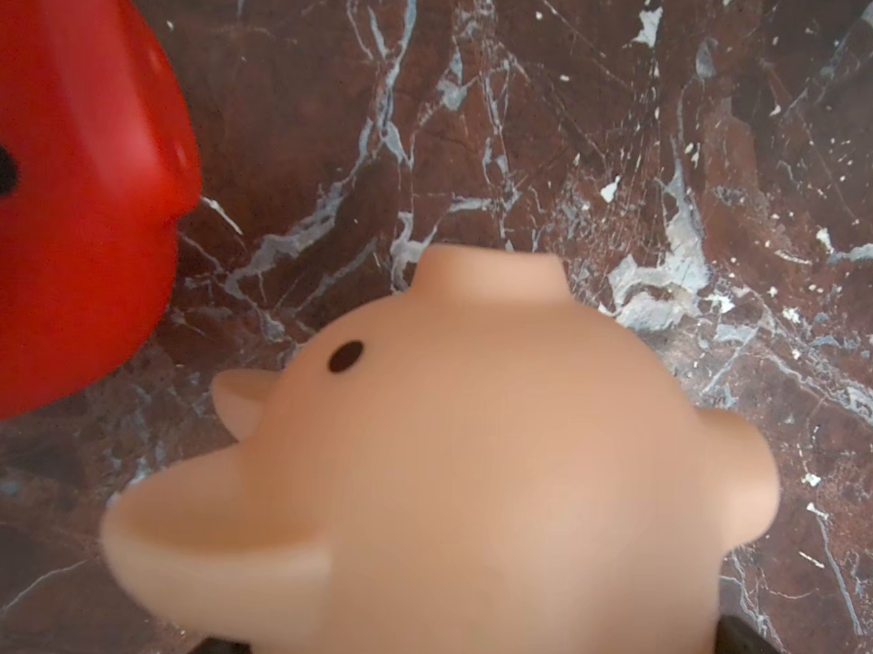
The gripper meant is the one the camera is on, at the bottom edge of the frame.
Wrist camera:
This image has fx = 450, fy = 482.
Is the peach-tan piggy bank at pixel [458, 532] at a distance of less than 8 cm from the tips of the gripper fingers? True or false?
true
